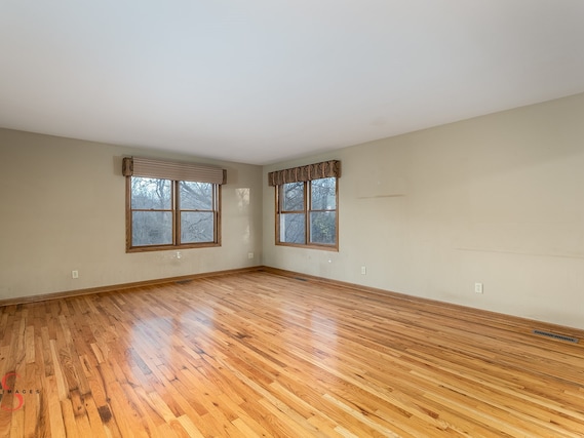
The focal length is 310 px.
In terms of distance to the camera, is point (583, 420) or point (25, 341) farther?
point (25, 341)

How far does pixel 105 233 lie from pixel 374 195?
4420mm

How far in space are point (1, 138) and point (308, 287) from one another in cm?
499

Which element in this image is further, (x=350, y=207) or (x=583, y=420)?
(x=350, y=207)

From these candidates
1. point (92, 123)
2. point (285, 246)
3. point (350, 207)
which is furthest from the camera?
point (285, 246)

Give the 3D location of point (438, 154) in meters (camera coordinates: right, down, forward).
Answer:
(1.98, -0.87, 4.27)

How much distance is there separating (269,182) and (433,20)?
508cm

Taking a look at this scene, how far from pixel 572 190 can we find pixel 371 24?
2.86 metres

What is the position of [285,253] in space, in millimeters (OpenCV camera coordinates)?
(-139, 739, 6563)

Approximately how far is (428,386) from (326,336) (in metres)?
1.08

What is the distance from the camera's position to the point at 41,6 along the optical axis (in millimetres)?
1748

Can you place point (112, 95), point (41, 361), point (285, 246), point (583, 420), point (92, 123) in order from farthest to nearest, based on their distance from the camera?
point (285, 246)
point (92, 123)
point (112, 95)
point (41, 361)
point (583, 420)

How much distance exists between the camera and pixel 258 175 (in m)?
7.05

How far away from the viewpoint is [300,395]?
6.81 feet

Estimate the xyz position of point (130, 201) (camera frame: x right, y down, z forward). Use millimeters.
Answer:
(-2806, -304, 5268)

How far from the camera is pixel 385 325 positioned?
3.47 meters

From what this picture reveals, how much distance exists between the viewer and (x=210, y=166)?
6.24 metres

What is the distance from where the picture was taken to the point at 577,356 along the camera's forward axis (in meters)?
2.77

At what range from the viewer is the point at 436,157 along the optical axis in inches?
169

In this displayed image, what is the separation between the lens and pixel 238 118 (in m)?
3.82

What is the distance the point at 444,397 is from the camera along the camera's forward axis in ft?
6.85

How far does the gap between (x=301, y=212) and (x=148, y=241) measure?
295 centimetres

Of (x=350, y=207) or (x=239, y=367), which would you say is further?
(x=350, y=207)
